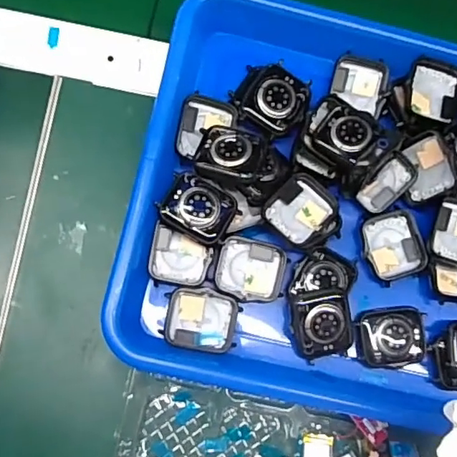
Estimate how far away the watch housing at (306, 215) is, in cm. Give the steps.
Edge pixels: (280, 187), (333, 234)
Physical span ≈ 4.5 cm
Span in the image = √((333 - 280)² + (234 - 187)²) = 71 px
Focal length ≈ 530 px
Distance from the camera = focal length · physical span / span in the image = 530 · 4.5 / 71 = 33.6 cm
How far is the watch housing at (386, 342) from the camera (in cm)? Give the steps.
Edge pixels: (356, 337), (425, 337)
Physical span ≈ 4.4 cm
Span in the image = 425 - 356 = 69 px
Distance from the camera = focal length · physical span / span in the image = 530 · 4.4 / 69 = 33.8 cm
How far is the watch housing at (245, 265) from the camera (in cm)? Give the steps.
Edge pixels: (215, 269), (285, 269)
Physical span ≈ 4.4 cm
Span in the image = 285 - 215 = 70 px
Distance from the camera = focal length · physical span / span in the image = 530 · 4.4 / 70 = 33.3 cm
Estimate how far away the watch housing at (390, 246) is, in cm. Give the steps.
Edge pixels: (382, 214), (403, 277)
Physical span ≈ 4.3 cm
Span in the image = √((403 - 382)² + (277 - 214)²) = 66 px
Distance from the camera = focal length · physical span / span in the image = 530 · 4.3 / 66 = 34.5 cm
